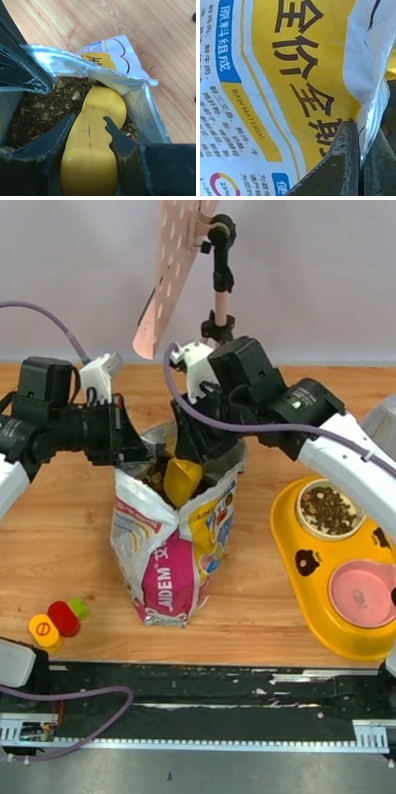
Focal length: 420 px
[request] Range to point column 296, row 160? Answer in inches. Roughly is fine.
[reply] Roughly 6 inches
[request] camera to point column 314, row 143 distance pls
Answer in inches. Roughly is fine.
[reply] Roughly 6 inches
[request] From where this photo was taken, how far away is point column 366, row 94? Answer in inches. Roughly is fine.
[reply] Roughly 5 inches
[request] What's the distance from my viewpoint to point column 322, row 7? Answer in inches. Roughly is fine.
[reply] Roughly 6 inches
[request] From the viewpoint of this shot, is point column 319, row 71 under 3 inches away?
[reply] No
